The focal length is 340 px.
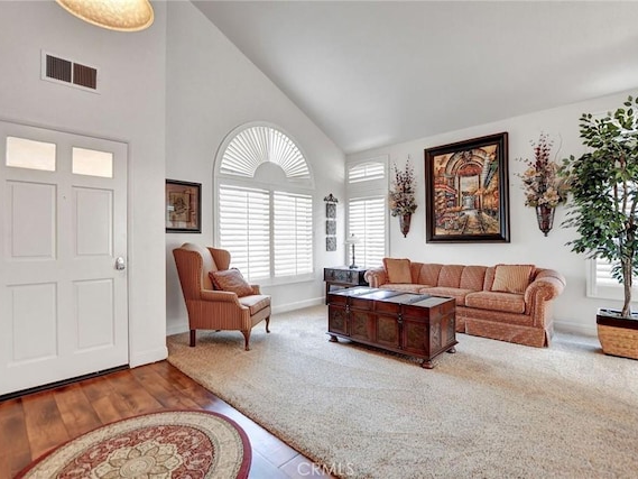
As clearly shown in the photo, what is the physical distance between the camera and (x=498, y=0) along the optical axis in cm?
335

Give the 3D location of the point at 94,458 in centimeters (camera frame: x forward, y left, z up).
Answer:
(196, 127, -124)

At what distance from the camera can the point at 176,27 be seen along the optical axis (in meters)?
4.45

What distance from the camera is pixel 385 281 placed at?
17.6ft

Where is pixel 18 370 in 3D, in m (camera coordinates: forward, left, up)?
(2.77, 2.40, -1.05)

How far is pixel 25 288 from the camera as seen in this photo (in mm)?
2796

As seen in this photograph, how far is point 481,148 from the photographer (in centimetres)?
505

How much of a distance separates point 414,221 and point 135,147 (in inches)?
169

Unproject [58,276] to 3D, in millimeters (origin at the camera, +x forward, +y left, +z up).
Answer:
(2947, 2216, -316)

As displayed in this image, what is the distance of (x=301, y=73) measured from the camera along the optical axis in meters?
5.14

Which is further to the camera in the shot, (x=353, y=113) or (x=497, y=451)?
(x=353, y=113)

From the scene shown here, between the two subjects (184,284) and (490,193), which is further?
(490,193)

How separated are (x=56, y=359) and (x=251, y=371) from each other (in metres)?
1.64

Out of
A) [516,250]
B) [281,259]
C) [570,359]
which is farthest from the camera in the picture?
[281,259]

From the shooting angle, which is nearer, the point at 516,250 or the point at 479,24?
the point at 479,24

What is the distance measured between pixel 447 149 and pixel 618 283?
2.84 m

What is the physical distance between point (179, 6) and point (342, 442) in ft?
17.3

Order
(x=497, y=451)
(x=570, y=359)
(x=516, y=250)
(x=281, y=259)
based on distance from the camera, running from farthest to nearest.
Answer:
(x=281, y=259), (x=516, y=250), (x=570, y=359), (x=497, y=451)

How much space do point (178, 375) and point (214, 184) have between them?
2.59m

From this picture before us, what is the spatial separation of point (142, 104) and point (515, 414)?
4148 mm

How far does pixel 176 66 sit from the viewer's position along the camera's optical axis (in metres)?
4.47

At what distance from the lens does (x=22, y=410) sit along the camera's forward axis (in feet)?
8.39

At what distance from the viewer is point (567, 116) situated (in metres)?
4.34
